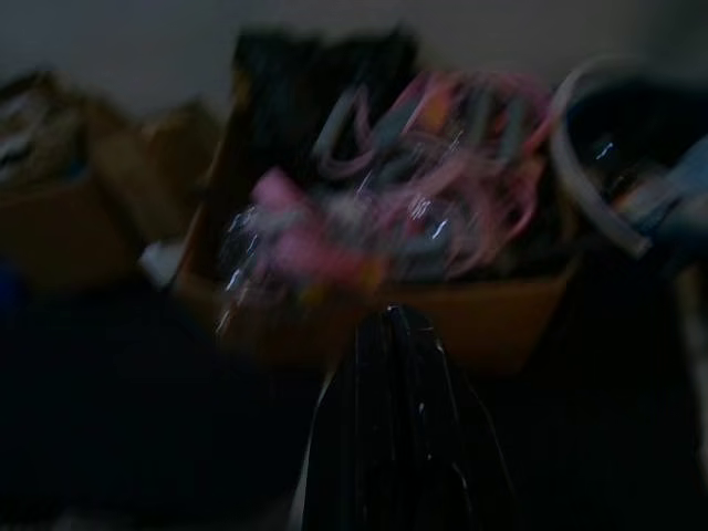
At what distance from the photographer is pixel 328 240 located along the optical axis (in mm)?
548

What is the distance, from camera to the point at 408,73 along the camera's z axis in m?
0.718

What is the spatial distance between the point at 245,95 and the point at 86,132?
0.349 meters

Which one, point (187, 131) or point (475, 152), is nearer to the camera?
point (475, 152)

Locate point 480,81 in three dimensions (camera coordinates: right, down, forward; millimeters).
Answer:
(164, -250, 612)

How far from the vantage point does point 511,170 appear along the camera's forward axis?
1.899 feet

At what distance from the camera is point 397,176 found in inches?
23.74

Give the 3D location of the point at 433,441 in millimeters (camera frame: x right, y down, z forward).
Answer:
(11, 26, 66)

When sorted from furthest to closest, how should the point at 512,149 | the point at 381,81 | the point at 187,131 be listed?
the point at 187,131 → the point at 381,81 → the point at 512,149

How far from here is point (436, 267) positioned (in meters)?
0.554

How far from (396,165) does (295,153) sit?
0.161m

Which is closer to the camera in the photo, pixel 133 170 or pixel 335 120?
pixel 335 120

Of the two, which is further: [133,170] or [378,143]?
[133,170]

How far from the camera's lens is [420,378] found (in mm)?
76

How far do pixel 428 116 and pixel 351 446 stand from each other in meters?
0.550

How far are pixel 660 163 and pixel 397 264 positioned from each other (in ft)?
1.462

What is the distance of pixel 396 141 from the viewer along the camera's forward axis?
0.580 metres

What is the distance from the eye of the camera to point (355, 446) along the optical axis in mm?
65

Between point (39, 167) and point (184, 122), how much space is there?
0.255 metres

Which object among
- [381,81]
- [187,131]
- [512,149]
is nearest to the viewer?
[512,149]

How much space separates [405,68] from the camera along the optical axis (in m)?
0.710

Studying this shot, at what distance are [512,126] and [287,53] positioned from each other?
34.4cm

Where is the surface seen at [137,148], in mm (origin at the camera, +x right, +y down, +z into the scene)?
(-381, -202, 777)
